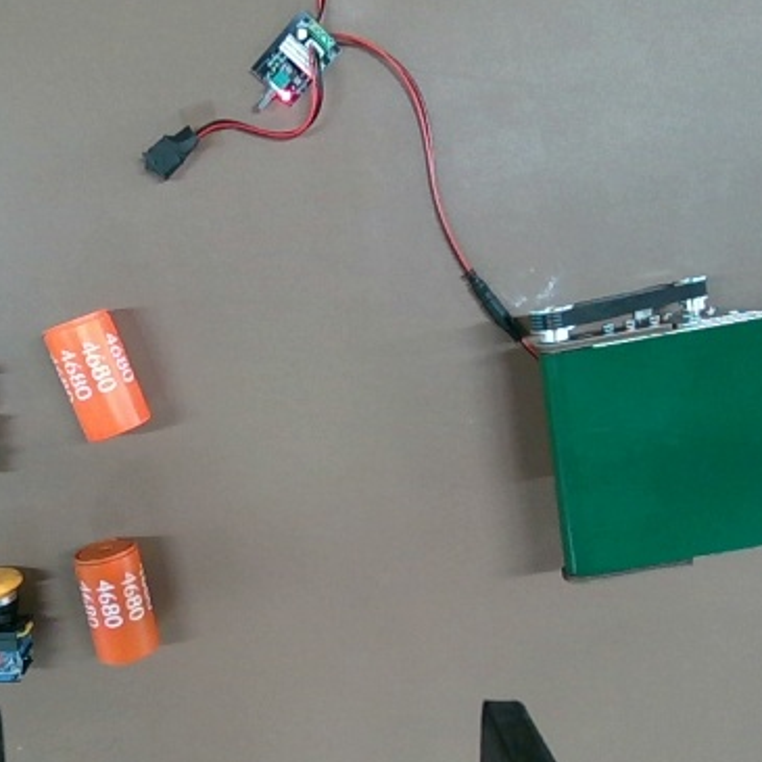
Prompt: Is the orange cylinder @ (x=90, y=358) within a radius of 10 in around the gripper fingertips?
Response: No

